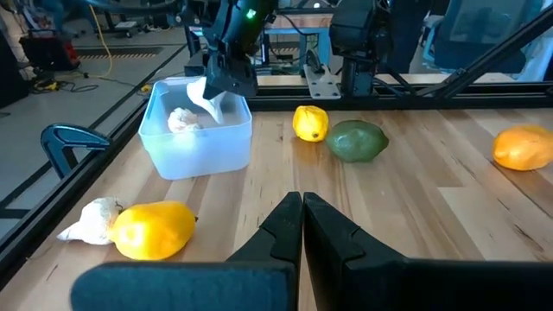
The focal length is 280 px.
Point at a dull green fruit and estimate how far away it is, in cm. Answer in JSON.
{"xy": [358, 141], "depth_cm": 33.7}
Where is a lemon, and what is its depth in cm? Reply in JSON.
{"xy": [150, 231], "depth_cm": 22.5}
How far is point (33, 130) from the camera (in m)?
2.282
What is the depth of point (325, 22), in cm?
139.6
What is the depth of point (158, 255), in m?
0.234
